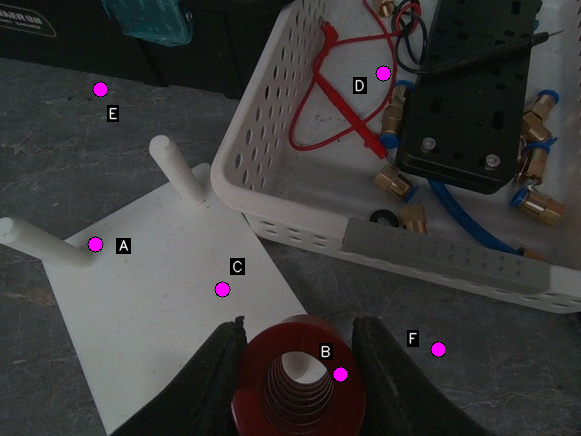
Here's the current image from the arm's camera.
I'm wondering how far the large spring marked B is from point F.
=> approximately 0.145 m
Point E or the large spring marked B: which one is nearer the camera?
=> the large spring marked B
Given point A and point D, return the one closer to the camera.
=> point A
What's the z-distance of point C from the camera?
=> approximately 0.204 m
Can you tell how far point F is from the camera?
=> approximately 0.200 m
